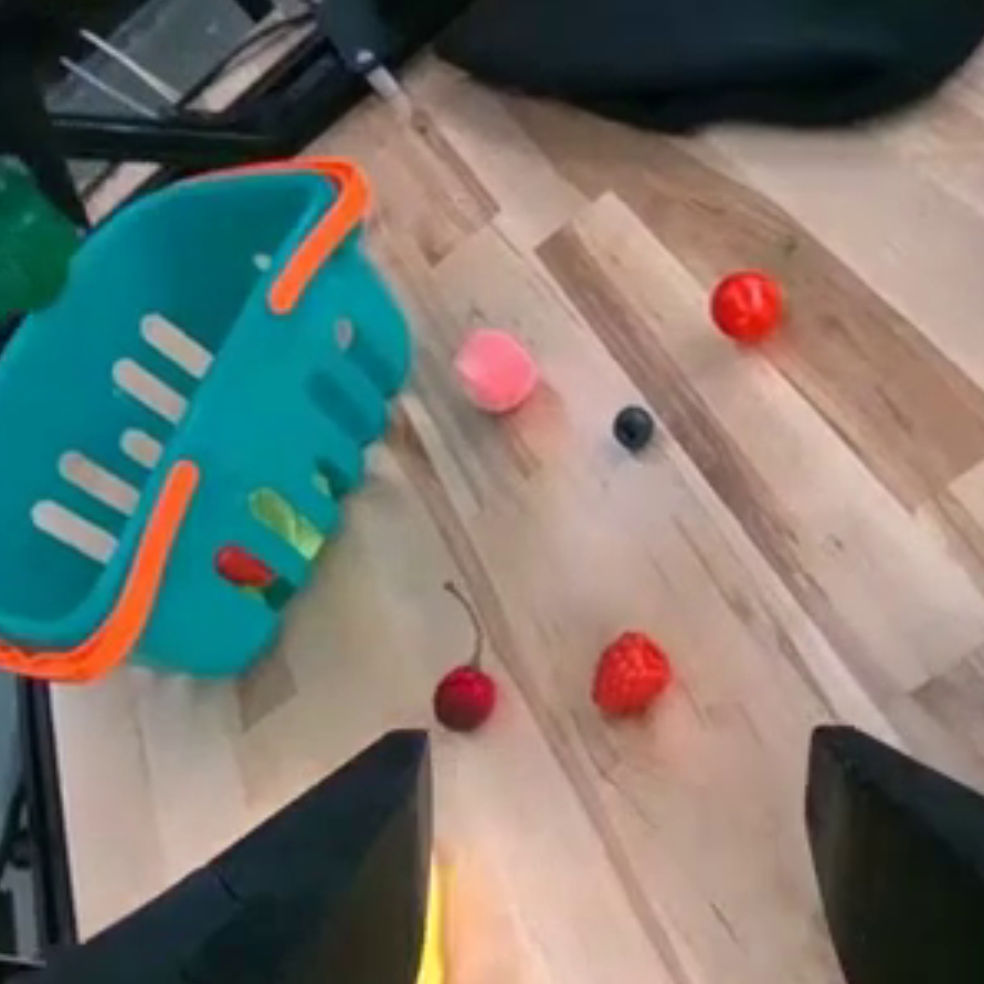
If the red ball seen at column 747, row 306 stays put and the pink ball seen at column 495, row 369 is nudged so they touch, which way is the pink ball seen at column 495, row 369 nudged, right or left, as the camera sees it? Right
Does moving the strawberry seen at column 631, row 674 a short way to the left in the image take it farther from the cherry seen at column 465, row 694? No
Which side of the pink ball seen at column 495, row 369, right or left as the camera sees it, would you poke so that it slides closer to the red ball seen at column 747, row 306? Left
